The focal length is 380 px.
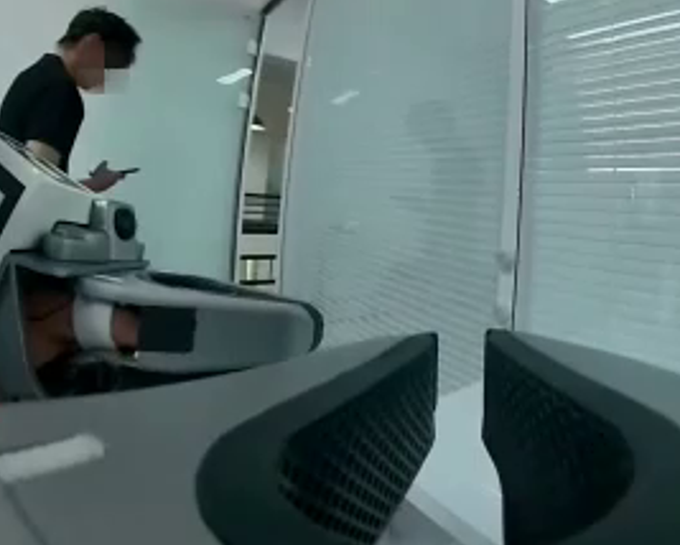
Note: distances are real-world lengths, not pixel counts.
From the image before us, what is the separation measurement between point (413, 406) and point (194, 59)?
3001 millimetres

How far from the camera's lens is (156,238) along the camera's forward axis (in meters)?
2.69

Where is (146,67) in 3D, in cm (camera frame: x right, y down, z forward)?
(-139.1, -125.5, 239.3)

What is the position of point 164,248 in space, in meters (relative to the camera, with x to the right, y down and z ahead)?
(-1.191, -0.119, 2.719)

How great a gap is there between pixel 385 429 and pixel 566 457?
0.04 meters

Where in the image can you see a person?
(67, 100)

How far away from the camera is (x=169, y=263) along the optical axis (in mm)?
2757

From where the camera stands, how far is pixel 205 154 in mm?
2684

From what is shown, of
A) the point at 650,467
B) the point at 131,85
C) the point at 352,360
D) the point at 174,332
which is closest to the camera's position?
the point at 650,467

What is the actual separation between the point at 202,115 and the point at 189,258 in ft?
3.19

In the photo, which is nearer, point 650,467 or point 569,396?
point 650,467

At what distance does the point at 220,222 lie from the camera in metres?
2.83

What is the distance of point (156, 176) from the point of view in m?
2.60

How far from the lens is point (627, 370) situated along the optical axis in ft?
0.23

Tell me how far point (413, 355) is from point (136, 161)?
2876mm

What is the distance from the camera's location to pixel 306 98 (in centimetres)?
156.4

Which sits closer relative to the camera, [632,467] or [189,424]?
[632,467]

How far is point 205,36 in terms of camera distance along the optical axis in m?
2.48
